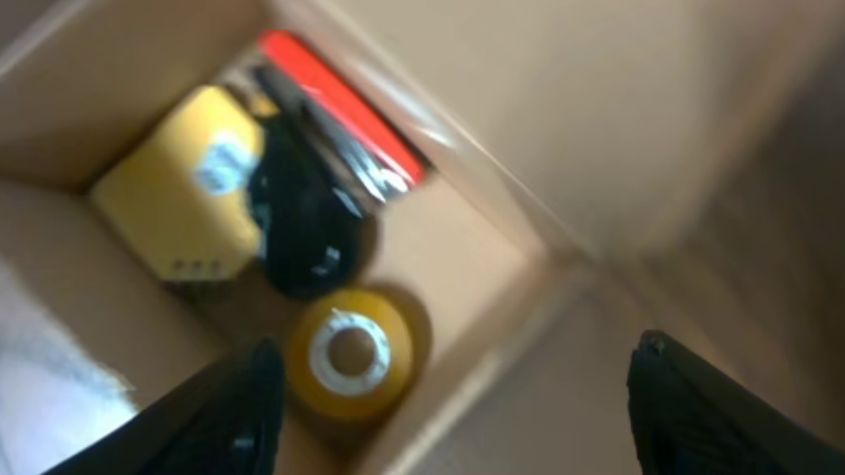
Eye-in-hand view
Input: What move in the plane at right angles to the fingers makes the tool tip face the yellow roll @ <349, 398> head-on? Tell me briefly.
Output: That's 4.7 centimetres left and 12.8 centimetres down.
Input: Robot, how far forward along the tool axis is the yellow roll @ <349, 398> from your fingertips? Tell me briefly.
Output: Around 11.6 centimetres forward.
